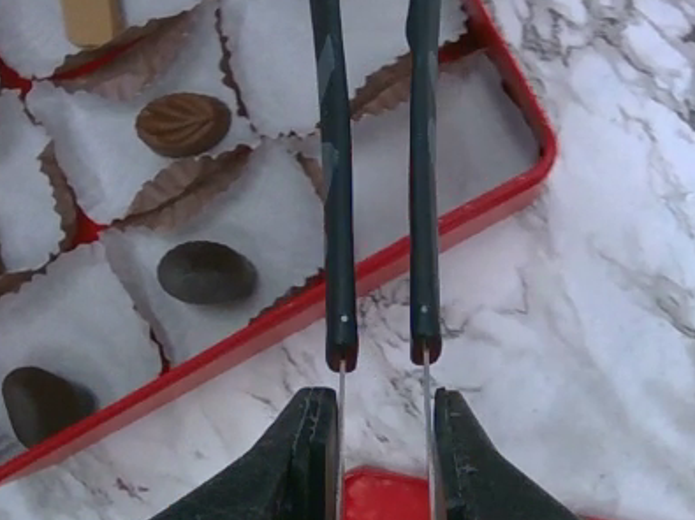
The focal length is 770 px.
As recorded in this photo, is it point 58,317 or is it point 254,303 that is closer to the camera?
point 254,303

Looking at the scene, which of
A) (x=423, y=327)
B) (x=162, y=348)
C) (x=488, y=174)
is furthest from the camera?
(x=162, y=348)

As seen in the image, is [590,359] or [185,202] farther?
[185,202]

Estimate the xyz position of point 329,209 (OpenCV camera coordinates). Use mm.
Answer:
(-3, -10, 150)

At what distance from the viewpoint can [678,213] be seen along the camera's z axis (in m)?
0.285

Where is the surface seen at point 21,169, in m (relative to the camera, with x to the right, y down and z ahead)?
(-0.132, -0.036, 0.325)

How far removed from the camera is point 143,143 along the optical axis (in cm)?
31.7

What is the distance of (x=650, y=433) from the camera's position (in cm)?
28.2

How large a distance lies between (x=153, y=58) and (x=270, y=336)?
0.397 feet

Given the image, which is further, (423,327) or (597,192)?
(597,192)

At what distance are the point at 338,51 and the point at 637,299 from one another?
179 mm

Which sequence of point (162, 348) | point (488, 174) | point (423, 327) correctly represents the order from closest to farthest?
point (423, 327), point (488, 174), point (162, 348)

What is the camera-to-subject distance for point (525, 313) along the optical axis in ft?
0.962

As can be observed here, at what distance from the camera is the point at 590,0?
295 millimetres

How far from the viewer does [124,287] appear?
315 millimetres

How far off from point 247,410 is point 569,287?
0.451 ft

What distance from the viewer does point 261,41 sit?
1.001 ft

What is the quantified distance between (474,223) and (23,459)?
171 mm

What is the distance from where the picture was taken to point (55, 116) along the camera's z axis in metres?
0.317

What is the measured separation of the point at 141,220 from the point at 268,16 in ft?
0.307

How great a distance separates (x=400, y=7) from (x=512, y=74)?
0.219ft

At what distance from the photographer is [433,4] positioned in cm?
17.3

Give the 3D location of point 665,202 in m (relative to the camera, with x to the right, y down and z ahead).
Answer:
(0.123, -0.022, 0.286)
